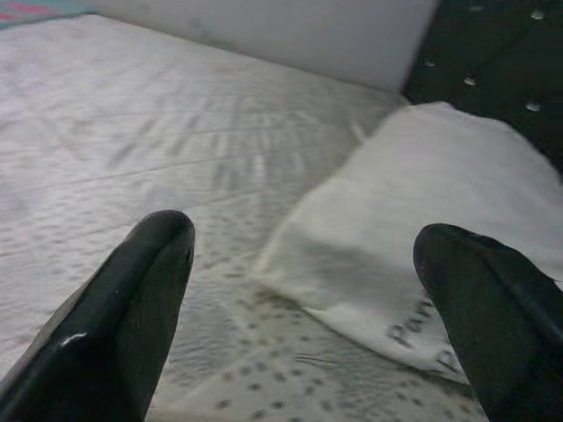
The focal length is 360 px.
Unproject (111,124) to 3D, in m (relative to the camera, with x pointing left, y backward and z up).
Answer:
(0.290, -0.583, 0.144)

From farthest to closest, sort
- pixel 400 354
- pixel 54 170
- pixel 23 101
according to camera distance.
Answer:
pixel 23 101, pixel 54 170, pixel 400 354

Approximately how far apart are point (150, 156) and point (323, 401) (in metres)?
0.41

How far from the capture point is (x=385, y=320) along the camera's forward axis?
333mm

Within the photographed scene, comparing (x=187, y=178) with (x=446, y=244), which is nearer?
(x=446, y=244)

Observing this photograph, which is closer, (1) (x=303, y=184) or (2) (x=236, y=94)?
(1) (x=303, y=184)

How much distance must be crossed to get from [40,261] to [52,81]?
499 millimetres

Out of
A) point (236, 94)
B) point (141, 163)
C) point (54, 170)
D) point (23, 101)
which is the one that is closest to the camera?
point (54, 170)

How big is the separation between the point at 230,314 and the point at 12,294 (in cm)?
17.9

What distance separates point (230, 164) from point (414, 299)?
1.185 ft

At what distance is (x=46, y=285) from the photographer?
12.00 inches

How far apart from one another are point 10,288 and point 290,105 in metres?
0.77

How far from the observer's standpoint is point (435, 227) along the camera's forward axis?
0.10m

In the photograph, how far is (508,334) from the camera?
67 mm

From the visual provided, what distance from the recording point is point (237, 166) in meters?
0.58

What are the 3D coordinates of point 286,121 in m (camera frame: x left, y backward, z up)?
(0.002, -0.828, 0.208)

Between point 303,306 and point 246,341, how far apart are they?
72mm

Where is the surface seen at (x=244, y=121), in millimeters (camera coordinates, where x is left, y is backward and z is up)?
(90, -755, 190)

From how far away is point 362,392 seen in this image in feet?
0.98

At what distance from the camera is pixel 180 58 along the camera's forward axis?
41.08 inches

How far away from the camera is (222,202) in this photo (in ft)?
1.57

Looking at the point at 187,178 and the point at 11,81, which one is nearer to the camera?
the point at 187,178

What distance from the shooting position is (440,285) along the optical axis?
3.69 inches
